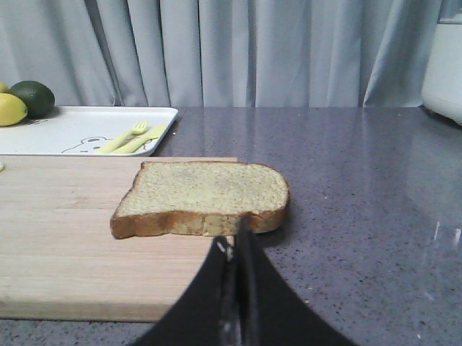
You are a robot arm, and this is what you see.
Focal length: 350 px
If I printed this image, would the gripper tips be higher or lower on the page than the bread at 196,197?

lower

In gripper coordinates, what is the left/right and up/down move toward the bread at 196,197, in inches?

left by 1.2 in; down by 2.4 in

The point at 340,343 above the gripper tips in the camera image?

no

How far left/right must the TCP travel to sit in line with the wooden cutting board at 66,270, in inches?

left by 4.4 in

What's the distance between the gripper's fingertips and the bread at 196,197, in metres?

0.185 m

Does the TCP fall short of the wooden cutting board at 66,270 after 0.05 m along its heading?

yes

